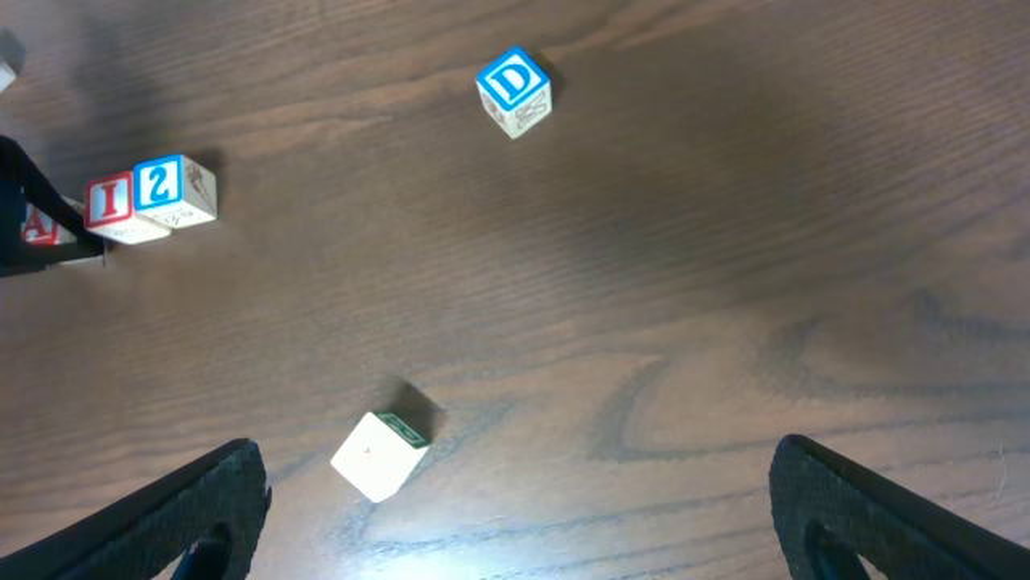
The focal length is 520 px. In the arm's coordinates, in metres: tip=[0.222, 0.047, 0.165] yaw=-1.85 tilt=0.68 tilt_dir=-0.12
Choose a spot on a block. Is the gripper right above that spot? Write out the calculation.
Block: at (512, 82)
Spot straight below the gripper: (554, 440)
Offset right in the picture ≈ -0.018 m
Offset up in the picture ≈ 0.183 m
Picture right, in the arm's axes = (cos(yaw), sin(yaw)) = (cos(-1.85), sin(-1.85)) = (-0.276, -0.961)
Picture up, in the arm's axes = (-sin(yaw), cos(yaw)) = (0.961, -0.276)
Move = offset right × picture right + offset up × picture up = -0.018 × (-0.276, -0.961) + 0.183 × (0.961, -0.276) = (0.181, -0.033) m
Target = tip + move = (0.222, 0.047) + (0.181, -0.033) = (0.403, 0.014) m
Length of the move = √(0.181² + (-0.033)²) = 0.184 m
Lined up (within 0.02 m)? 0.184 ≥ 0.02, so no
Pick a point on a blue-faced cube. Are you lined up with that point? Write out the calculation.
Blue-faced cube: at (177, 194)
Spot straight below the gripper: (554, 440)
Offset right in the picture ≈ -0.203 m
Offset up in the picture ≈ 0.128 m
Picture right, in the arm's axes = (cos(yaw), sin(yaw)) = (cos(-1.85), sin(-1.85)) = (-0.276, -0.961)
Picture up, in the arm's axes = (-sin(yaw), cos(yaw)) = (0.961, -0.276)
Move = offset right × picture right + offset up × picture up = -0.203 × (-0.276, -0.961) + 0.128 × (0.961, -0.276) = (0.179, 0.160) m
Target = tip + move = (0.222, 0.047) + (0.179, 0.160) = (0.401, 0.207) m
Length of the move = √(0.179² + 0.160²) = 0.240 m
Lined up (within 0.02 m)? 0.240 ≥ 0.02, so no
